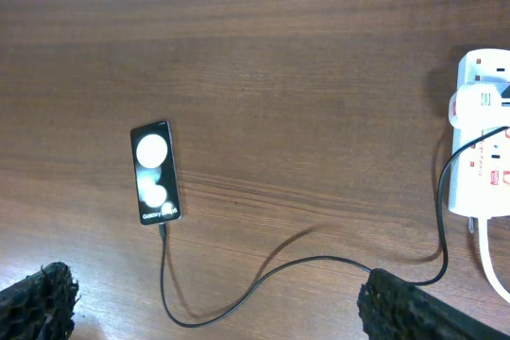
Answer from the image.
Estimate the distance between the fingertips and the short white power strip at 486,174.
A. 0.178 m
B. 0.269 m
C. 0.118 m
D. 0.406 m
D. 0.406 m
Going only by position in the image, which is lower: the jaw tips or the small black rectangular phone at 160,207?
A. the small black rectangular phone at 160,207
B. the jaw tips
B. the jaw tips
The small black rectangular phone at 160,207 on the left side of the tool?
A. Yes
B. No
A. Yes
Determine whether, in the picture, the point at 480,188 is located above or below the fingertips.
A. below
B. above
B. above
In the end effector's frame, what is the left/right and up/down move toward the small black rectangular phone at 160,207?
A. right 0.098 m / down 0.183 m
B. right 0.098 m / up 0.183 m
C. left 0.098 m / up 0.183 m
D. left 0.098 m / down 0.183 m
D. left 0.098 m / down 0.183 m
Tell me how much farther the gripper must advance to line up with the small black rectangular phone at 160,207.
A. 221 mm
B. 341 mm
B. 341 mm
